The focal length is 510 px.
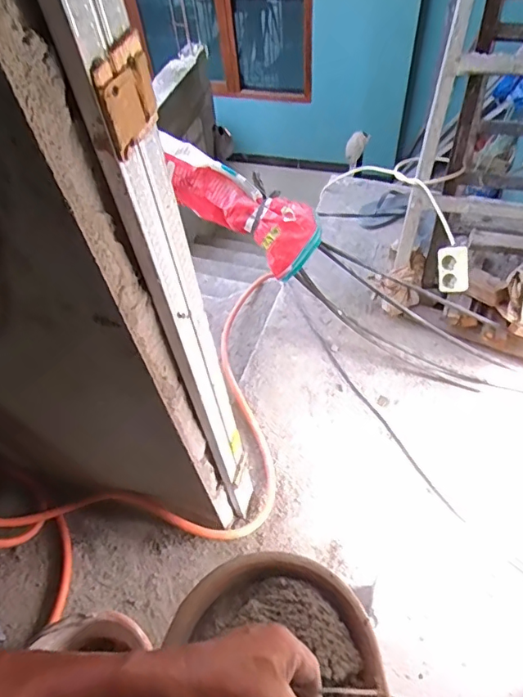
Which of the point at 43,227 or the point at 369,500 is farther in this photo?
the point at 369,500

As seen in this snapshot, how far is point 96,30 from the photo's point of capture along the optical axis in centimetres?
36.9

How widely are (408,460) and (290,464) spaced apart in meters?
0.303

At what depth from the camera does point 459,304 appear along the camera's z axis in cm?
141.7

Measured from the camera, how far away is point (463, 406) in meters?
1.374

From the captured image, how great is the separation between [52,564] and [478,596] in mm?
967

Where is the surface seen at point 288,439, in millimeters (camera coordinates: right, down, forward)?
(70, 238, 1334)

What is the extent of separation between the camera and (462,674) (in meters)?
0.949

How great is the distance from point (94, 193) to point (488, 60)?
122.0cm

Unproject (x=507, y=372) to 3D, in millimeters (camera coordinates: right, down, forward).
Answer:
(674, 66, 1401)

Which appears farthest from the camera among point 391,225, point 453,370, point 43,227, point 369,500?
point 391,225

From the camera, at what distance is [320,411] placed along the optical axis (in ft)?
4.534

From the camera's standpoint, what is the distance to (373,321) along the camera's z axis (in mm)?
1541

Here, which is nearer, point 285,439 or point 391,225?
point 285,439

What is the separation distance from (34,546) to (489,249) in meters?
1.544

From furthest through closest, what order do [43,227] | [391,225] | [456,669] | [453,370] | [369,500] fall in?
1. [391,225]
2. [453,370]
3. [369,500]
4. [456,669]
5. [43,227]

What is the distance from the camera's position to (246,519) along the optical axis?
122.5 cm

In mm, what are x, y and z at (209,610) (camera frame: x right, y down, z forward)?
(-61, 313, 611)

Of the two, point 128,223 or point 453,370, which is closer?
point 128,223

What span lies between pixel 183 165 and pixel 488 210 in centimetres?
80.3

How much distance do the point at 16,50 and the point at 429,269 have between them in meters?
1.376

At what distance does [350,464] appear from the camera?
130.9 centimetres

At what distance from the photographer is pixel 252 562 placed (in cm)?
61.4
